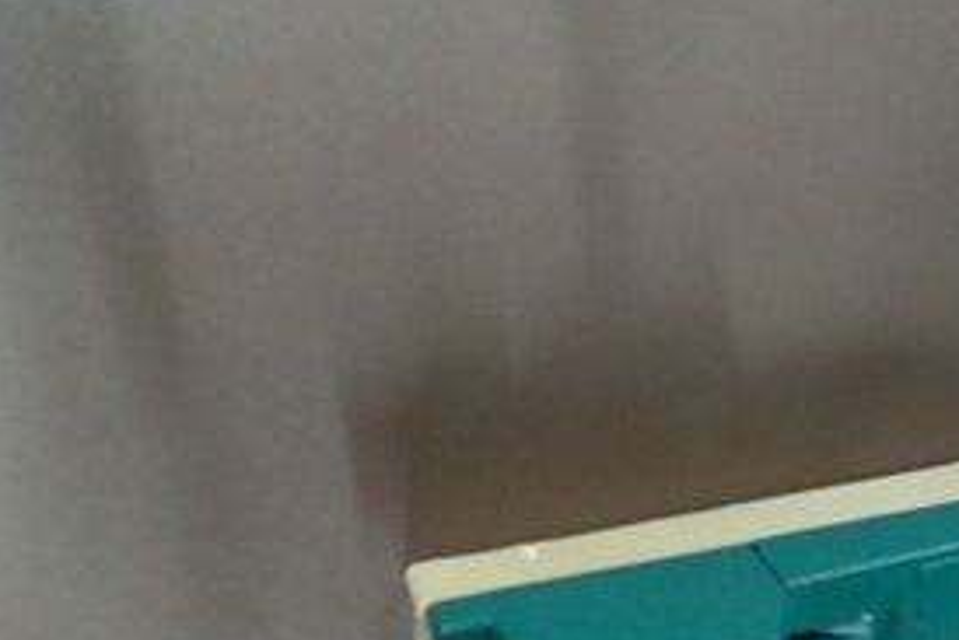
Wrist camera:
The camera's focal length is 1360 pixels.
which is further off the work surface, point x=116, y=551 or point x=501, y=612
Point x=501, y=612.
